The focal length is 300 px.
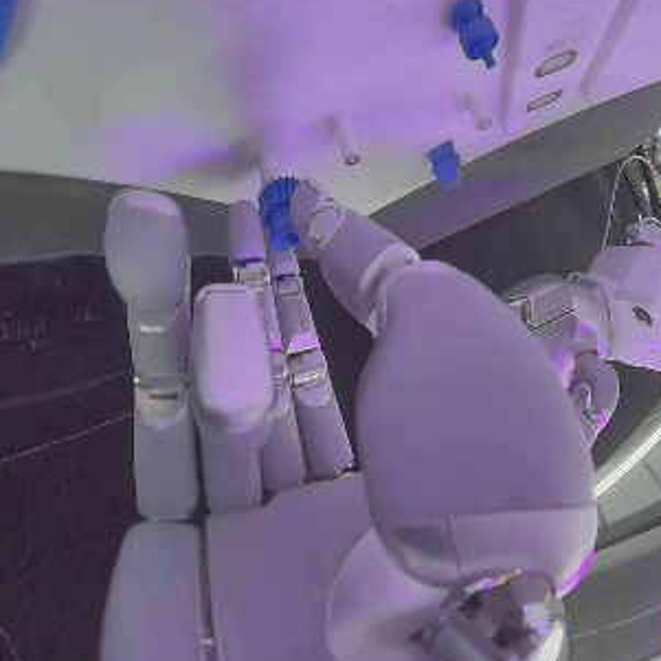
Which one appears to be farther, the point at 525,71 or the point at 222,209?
the point at 222,209

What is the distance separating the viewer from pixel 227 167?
0.128 m

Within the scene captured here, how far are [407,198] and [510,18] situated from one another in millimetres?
199

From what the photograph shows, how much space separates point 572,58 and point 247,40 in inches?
6.06

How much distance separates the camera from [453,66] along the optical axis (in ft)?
0.341

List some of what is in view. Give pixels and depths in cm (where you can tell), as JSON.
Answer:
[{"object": "small blue gear", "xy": [279, 200]}, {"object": "thin post", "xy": [345, 141], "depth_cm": 12.1}]

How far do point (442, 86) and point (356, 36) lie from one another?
0.062m

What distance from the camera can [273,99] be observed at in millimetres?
97

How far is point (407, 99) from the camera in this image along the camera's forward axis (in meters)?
0.122

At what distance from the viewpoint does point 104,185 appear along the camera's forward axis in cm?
10.0

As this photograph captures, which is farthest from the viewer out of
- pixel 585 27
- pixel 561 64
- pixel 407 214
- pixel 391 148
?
pixel 407 214

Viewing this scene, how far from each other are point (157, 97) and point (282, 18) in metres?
0.044

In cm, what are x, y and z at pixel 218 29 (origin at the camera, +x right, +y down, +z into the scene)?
(-3.3, -6.6, 6.2)

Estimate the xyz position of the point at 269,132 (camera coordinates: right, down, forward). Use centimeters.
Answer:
(-2.8, -6.8, 11.6)

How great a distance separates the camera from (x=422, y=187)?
0.257m

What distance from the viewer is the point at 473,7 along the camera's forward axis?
0.230 feet

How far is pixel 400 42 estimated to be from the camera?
8.6 centimetres

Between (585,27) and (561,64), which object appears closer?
(585,27)
